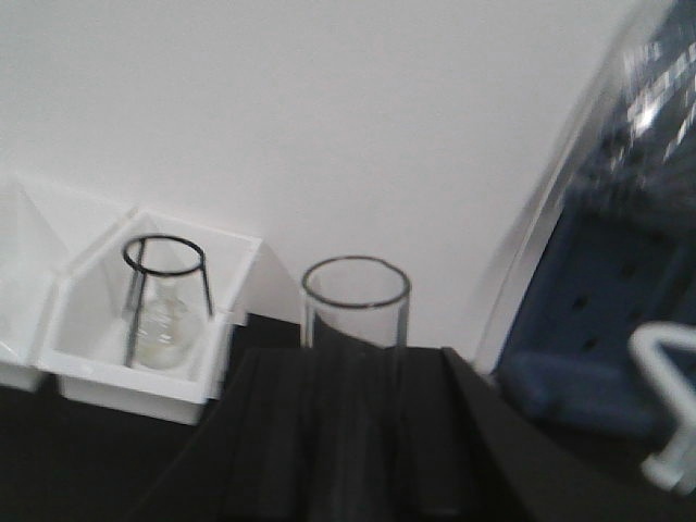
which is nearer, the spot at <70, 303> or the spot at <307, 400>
the spot at <307, 400>
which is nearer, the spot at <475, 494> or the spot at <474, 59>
the spot at <475, 494>
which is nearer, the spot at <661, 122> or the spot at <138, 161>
the spot at <661, 122>
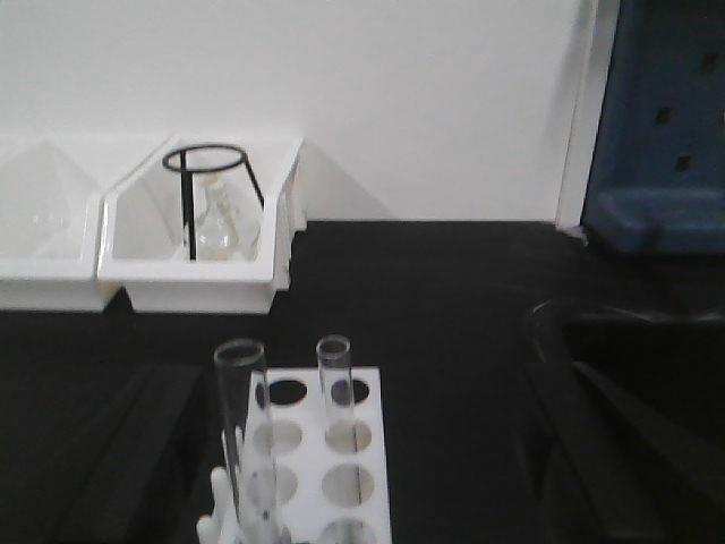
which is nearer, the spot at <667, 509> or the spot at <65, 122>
the spot at <667, 509>
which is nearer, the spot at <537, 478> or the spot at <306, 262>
the spot at <537, 478>
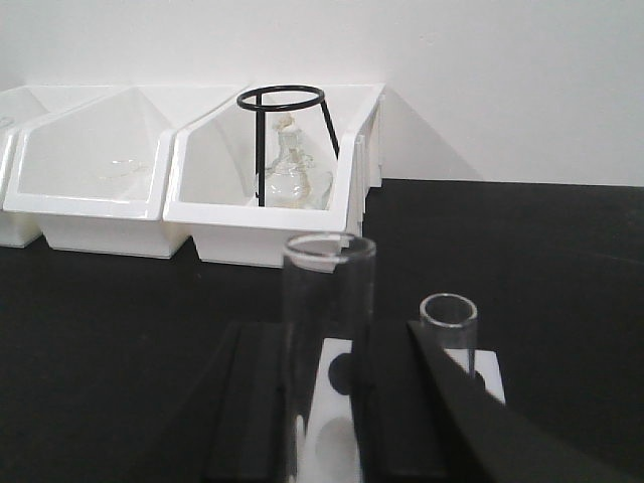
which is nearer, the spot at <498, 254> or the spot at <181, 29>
the spot at <498, 254>
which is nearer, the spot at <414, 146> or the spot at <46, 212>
the spot at <46, 212>
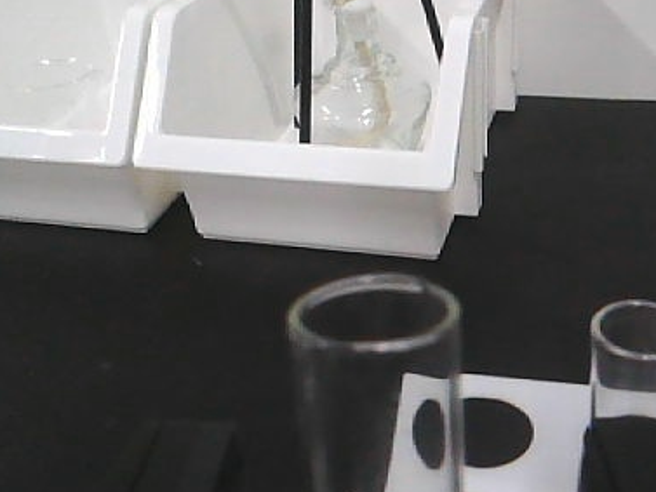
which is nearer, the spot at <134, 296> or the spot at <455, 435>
the spot at <455, 435>
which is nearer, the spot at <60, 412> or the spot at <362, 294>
the spot at <362, 294>
